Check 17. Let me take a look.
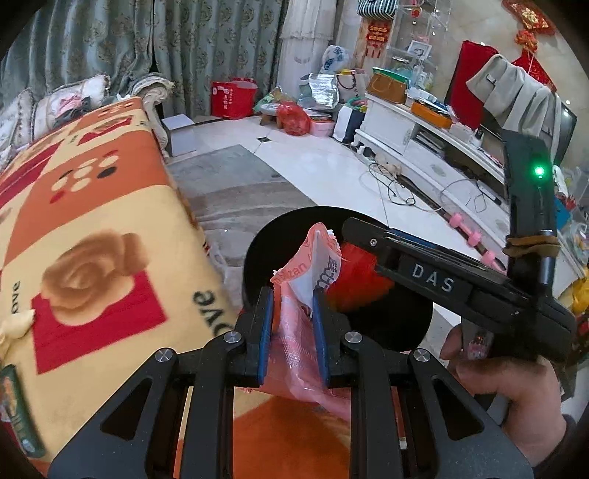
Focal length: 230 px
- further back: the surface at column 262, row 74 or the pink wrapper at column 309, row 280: surface at column 262, row 74
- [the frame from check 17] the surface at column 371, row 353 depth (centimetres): 7
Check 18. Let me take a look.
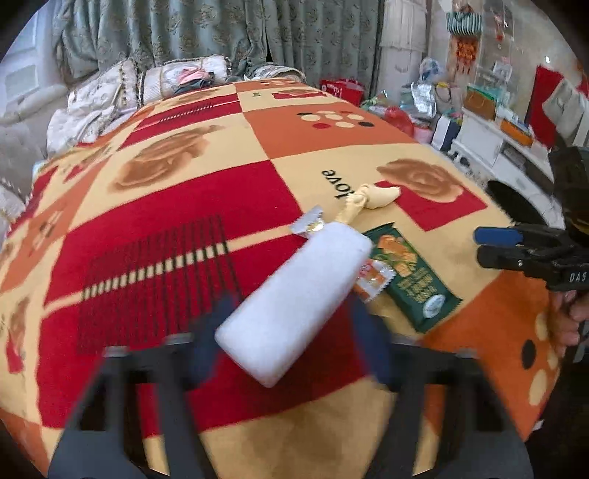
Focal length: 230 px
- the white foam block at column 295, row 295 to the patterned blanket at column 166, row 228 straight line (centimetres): 17
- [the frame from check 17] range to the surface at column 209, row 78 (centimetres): 156
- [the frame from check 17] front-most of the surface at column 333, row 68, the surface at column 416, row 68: surface at column 416, row 68
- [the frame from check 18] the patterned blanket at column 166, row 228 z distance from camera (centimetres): 20
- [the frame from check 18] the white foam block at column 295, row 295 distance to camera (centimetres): 10
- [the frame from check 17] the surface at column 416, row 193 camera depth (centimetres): 133
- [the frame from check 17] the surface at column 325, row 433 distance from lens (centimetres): 11
